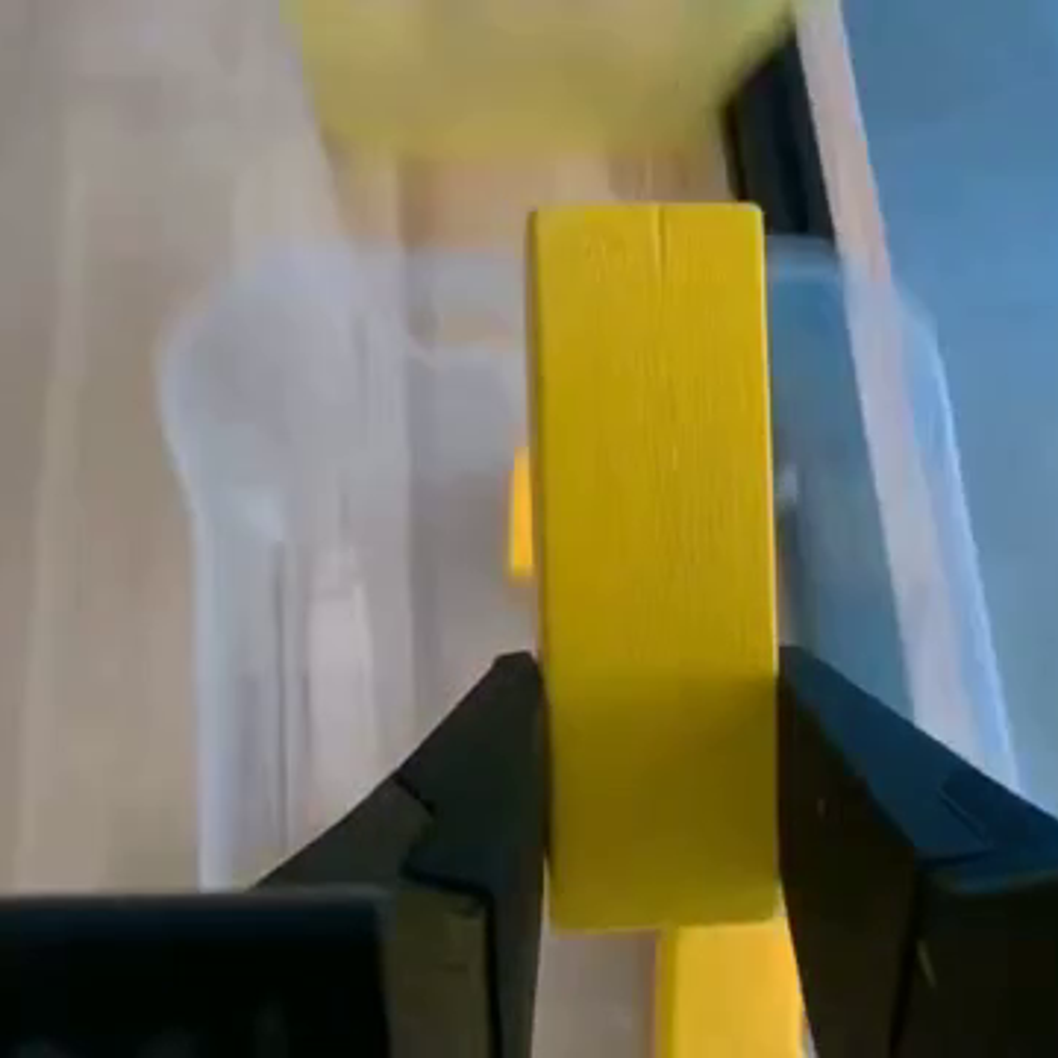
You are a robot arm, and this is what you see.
A gripper closing on the yellow bar block needs an opening of about 2.3 cm.
Along its longest axis, the yellow bar block measures 7.1 cm.
